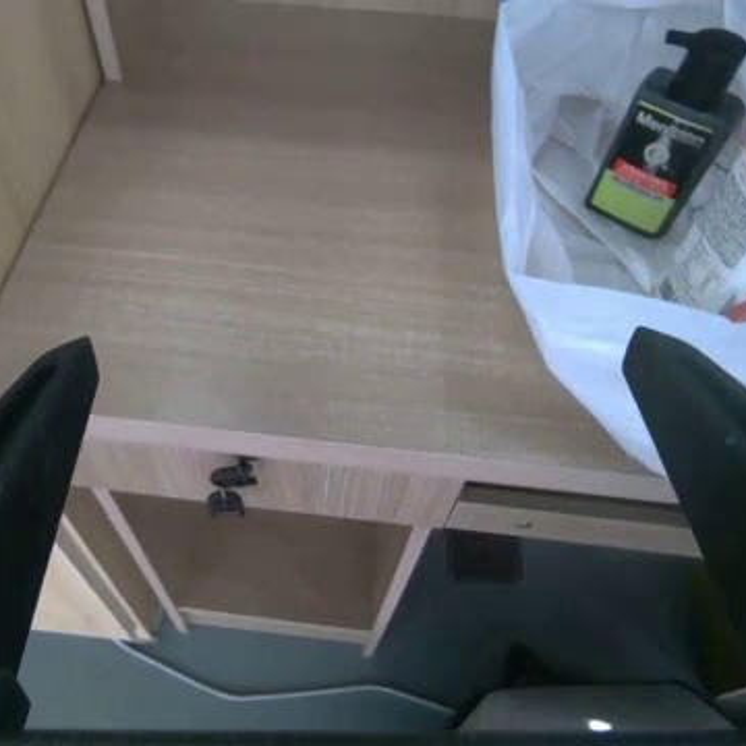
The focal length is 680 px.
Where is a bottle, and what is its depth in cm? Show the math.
Pixel: (682, 115)
Endpoints: (630, 104), (718, 150)
Size in pixels = sqrt((718 - 630)**2 + (150 - 104)**2) = 99 px
Actual size ~ 6.2 cm
Depth = focal length * actual size / size in pixels = 680 * 6.2 / 99 = 42.6 cm
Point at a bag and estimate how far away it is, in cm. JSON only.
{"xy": [577, 50], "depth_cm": 49.1}
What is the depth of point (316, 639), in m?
1.031
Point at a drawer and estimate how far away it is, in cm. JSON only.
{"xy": [558, 517], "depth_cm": 48.7}
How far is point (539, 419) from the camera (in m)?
0.407
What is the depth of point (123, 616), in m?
0.871
